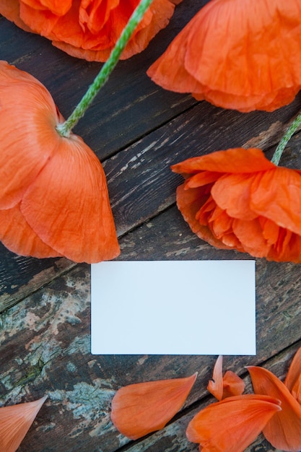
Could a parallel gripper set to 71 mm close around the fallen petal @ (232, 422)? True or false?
true
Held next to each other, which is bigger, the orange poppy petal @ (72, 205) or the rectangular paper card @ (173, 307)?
rectangular paper card
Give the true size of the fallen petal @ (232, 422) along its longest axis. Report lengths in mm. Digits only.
52
